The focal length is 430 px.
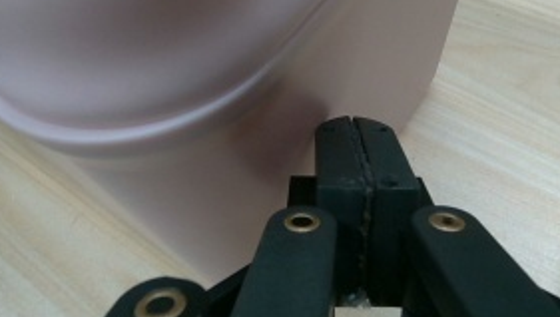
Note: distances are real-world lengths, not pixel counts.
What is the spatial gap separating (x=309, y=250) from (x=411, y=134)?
5.77 inches

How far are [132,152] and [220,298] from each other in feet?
0.10

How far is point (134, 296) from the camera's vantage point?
62 millimetres

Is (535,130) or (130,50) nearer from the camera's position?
(130,50)

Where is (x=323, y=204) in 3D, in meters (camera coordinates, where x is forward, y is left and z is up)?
(0.081, -0.008, -0.008)

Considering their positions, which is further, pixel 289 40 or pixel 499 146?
pixel 499 146

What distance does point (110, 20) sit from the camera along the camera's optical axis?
6.5 cm

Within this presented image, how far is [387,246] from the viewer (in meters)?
0.08

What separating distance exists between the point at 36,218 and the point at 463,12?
0.788 ft

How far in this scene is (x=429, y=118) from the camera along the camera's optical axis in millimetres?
203

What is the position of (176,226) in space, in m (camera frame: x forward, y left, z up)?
(0.112, 0.026, -0.017)

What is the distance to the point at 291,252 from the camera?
0.07 meters

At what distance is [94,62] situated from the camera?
69 millimetres

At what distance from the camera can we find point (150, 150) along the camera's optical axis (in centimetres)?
7.8

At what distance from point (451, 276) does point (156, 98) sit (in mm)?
53

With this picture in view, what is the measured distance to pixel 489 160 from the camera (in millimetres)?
189
